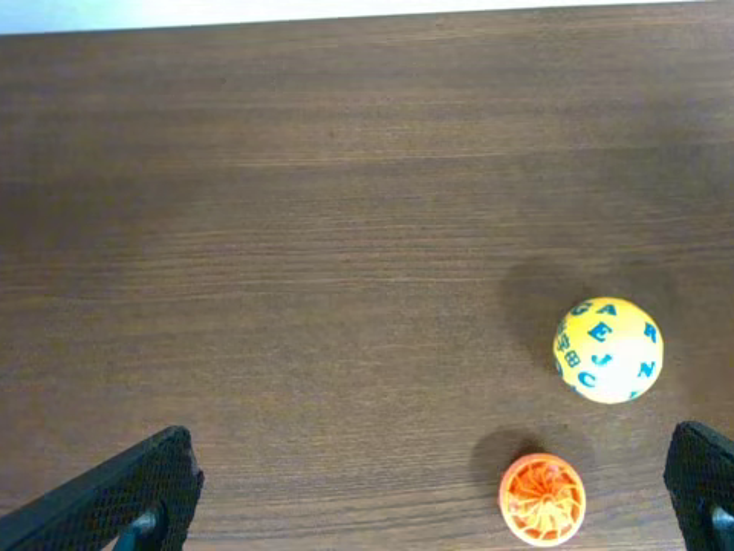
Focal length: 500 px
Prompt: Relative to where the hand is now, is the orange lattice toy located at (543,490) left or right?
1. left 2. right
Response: 2. right

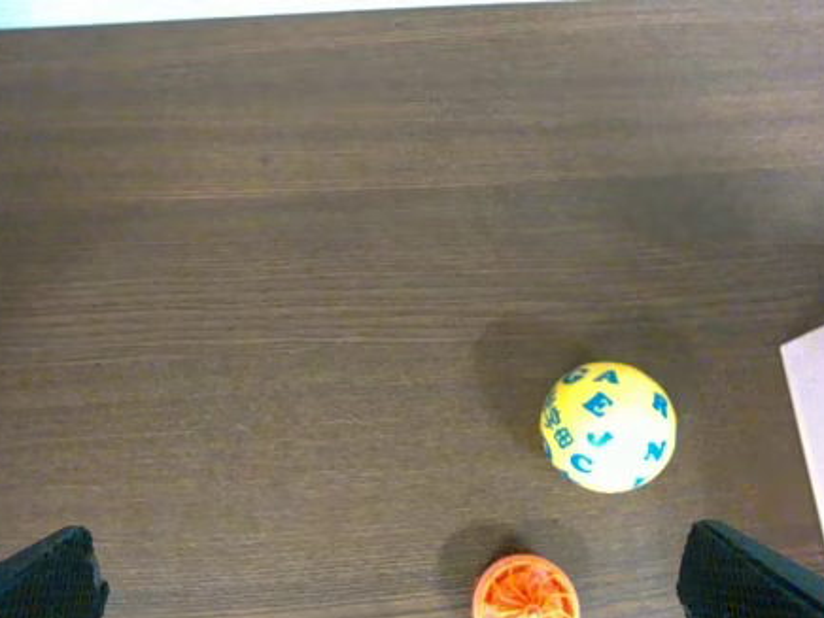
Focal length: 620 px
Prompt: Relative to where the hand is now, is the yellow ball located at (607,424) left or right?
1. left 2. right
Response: 2. right

